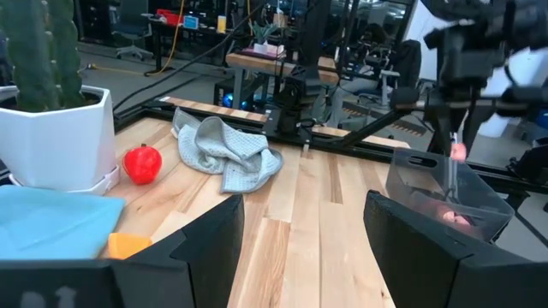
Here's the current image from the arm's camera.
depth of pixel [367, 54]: 2.509 meters
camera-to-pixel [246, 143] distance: 0.558 meters
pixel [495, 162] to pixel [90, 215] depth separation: 2.706 meters
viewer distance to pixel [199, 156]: 0.524 meters
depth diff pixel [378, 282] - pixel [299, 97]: -0.291 meters
